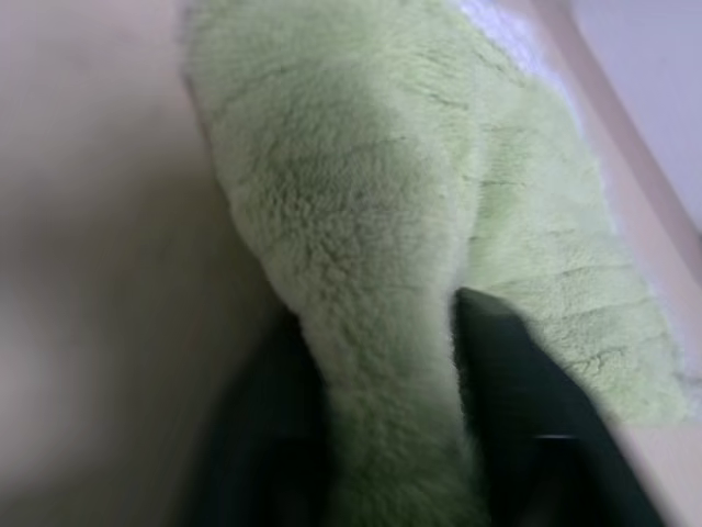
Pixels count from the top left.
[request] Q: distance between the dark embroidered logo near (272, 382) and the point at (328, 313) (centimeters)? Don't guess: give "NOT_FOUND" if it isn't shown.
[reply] NOT_FOUND
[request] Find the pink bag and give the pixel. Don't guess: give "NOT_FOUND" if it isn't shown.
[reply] NOT_FOUND
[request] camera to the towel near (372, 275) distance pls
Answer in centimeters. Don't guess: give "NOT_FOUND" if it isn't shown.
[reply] 6.9 centimetres
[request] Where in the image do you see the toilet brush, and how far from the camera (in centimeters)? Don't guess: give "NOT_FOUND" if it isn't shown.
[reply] NOT_FOUND
